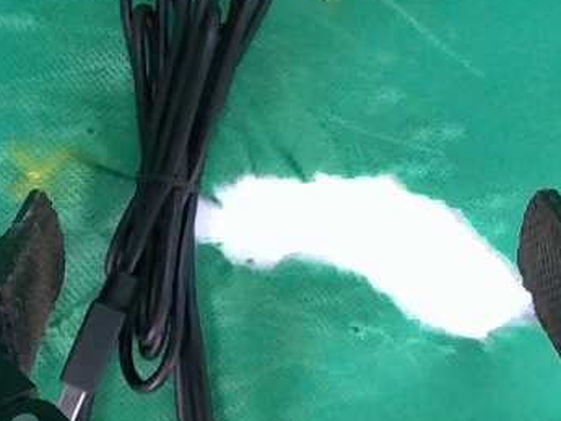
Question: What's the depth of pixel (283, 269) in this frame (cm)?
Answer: 18.8 cm

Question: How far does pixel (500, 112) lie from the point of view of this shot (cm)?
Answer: 20.0 cm

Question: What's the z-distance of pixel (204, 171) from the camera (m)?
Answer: 0.178 m

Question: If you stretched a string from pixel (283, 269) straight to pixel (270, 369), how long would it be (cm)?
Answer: 2.7 cm

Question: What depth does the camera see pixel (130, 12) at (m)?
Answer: 0.170 m

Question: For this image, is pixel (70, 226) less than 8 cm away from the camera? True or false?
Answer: False

